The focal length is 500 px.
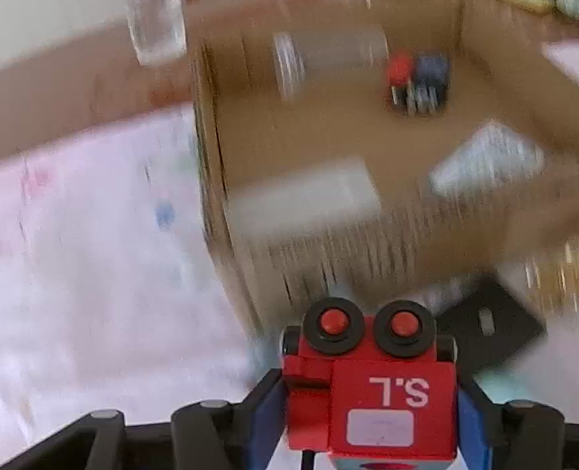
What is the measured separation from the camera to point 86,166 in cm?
40.7

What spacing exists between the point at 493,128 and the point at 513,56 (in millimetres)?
82

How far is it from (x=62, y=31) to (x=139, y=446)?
53.94 inches

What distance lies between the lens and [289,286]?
24.6cm

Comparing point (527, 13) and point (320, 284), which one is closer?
point (320, 284)

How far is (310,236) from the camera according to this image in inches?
8.82

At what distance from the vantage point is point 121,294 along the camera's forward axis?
0.312 m

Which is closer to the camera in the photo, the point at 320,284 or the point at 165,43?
the point at 320,284

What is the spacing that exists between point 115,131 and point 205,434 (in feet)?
1.303

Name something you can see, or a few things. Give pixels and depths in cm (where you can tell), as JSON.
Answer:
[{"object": "cardboard box", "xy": [416, 187]}, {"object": "red toy car", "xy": [372, 393], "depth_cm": 12.9}]

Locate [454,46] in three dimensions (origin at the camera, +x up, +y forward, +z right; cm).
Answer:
(18.4, 43.9, 15.2)

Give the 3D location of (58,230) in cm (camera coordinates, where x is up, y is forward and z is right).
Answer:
(0.6, 36.0, -17.9)

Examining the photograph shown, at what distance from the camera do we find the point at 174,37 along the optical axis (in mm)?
521

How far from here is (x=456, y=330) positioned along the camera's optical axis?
257 millimetres

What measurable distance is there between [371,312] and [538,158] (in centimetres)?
16.0

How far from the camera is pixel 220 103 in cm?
42.3

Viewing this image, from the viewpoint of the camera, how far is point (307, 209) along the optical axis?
0.874ft

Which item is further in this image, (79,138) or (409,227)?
(79,138)
